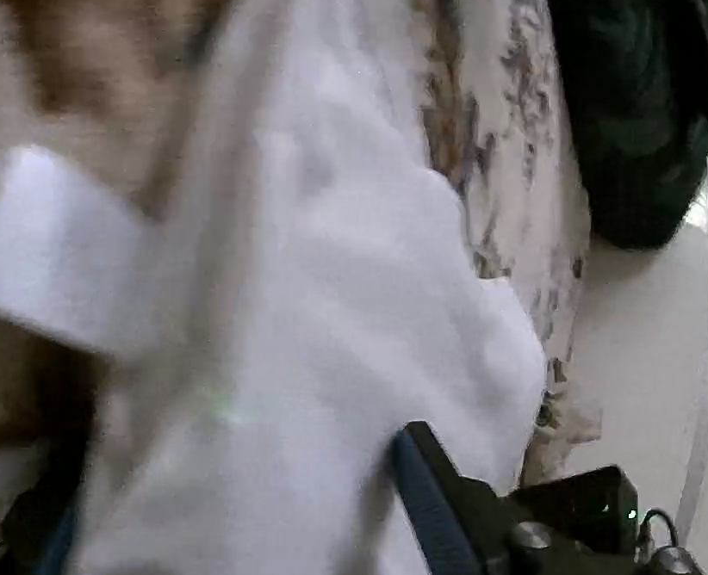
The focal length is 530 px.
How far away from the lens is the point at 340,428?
107mm

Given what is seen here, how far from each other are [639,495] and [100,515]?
3.387 feet

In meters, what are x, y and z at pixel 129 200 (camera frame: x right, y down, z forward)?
(-0.037, -0.015, 0.082)

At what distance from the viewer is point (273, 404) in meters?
0.091

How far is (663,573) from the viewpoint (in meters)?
0.076

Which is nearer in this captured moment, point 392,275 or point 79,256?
point 79,256

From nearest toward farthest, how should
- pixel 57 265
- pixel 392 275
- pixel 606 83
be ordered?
pixel 57 265
pixel 392 275
pixel 606 83

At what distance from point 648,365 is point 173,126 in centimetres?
106.4

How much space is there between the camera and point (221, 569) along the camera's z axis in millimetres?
78

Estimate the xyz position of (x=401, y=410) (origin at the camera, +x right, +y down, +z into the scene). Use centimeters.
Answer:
(1.2, 2.9, 12.5)

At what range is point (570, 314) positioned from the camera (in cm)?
78.2

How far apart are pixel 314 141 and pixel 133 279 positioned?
4.9cm

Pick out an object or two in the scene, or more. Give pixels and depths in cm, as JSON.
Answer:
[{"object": "white cloth", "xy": [295, 309], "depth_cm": 9.8}]

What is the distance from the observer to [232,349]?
83 mm

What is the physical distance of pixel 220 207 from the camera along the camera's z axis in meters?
0.089

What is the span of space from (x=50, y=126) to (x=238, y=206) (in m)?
0.035

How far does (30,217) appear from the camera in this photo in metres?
0.065

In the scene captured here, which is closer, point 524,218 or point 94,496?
point 94,496
